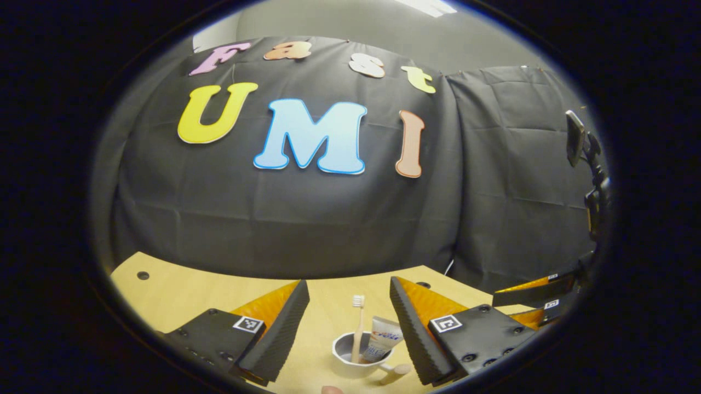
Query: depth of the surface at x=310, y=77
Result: Depth: 57.6 centimetres.
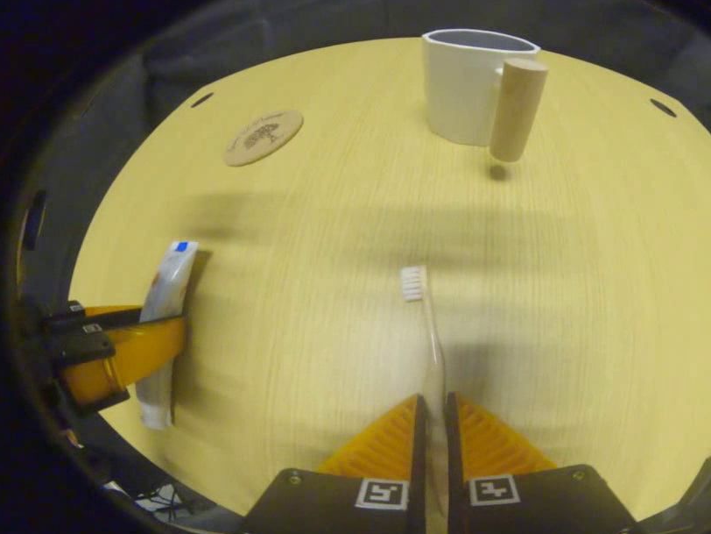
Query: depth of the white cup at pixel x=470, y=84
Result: Depth: 13.2 centimetres.
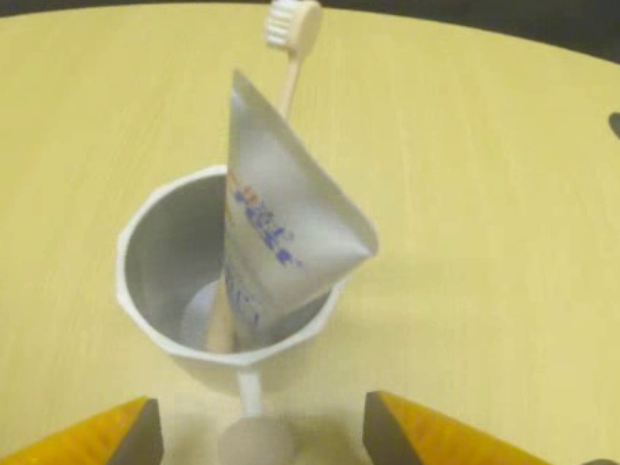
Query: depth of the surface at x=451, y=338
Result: Depth: 22.3 centimetres.
